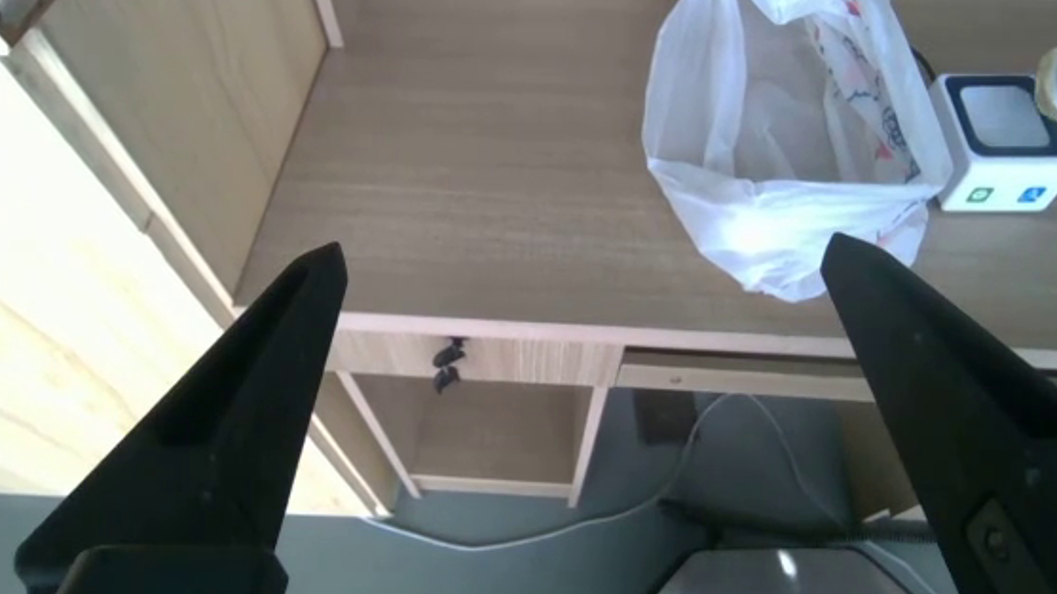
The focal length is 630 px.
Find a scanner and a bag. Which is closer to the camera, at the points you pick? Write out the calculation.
Scanner: pixel (1004, 143), depth ≈ 51.8 cm
Bag: pixel (780, 105), depth ≈ 60.0 cm
Depths: 51.8 < 60.0
Closer: scanner
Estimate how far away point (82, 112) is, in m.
0.330
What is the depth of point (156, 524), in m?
0.074
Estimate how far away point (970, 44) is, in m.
0.683
